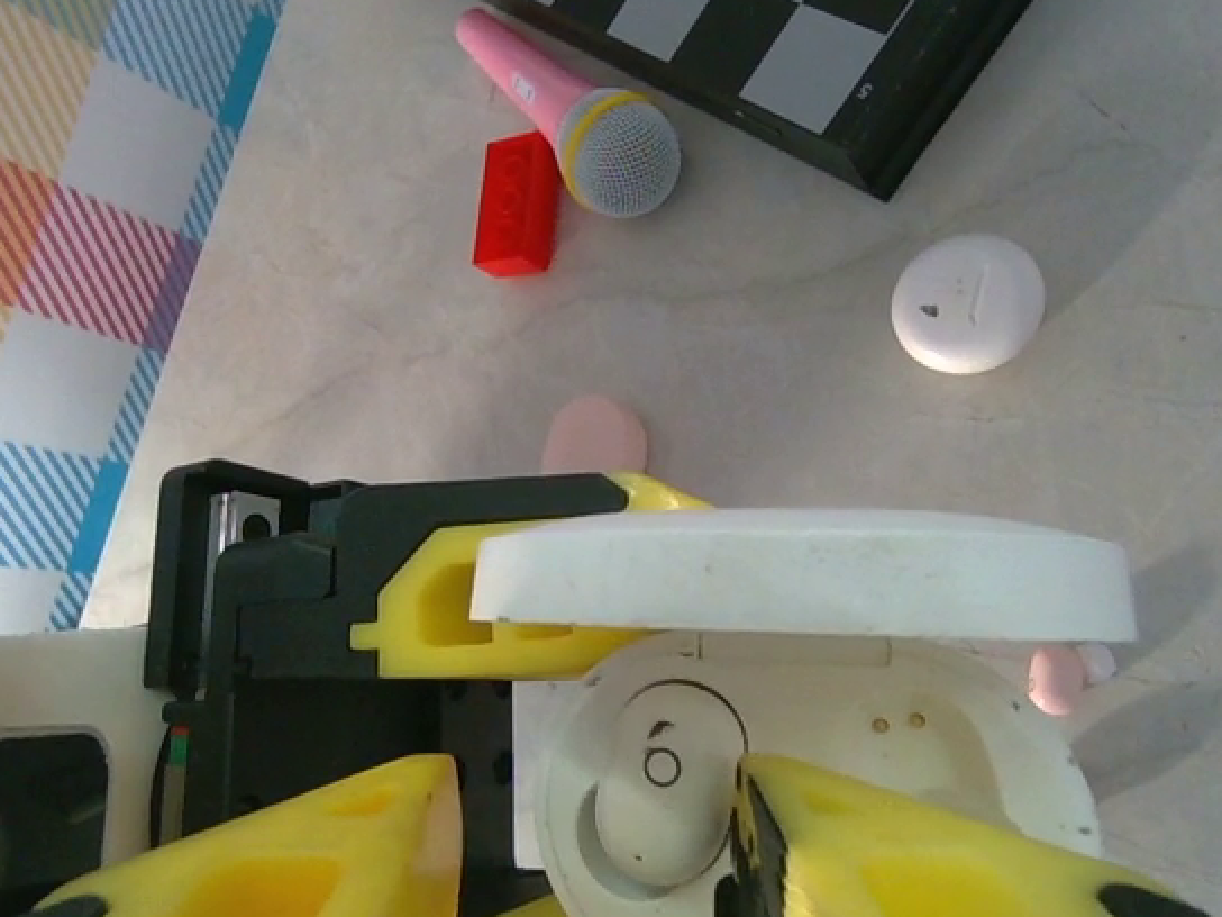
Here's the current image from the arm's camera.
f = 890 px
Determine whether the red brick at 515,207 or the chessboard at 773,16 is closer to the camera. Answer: chessboard
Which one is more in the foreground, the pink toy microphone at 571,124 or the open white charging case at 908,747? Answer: open white charging case
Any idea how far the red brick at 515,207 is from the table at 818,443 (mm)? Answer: 183
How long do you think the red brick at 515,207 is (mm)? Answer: 68
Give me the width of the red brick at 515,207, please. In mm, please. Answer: 39
